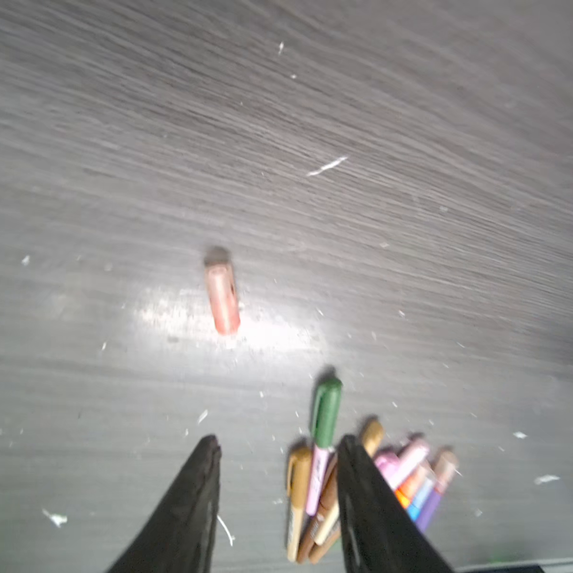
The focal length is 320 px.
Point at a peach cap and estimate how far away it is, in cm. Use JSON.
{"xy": [222, 298], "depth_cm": 17.7}
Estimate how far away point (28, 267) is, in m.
0.161
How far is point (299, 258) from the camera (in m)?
0.193
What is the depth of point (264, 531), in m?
0.292
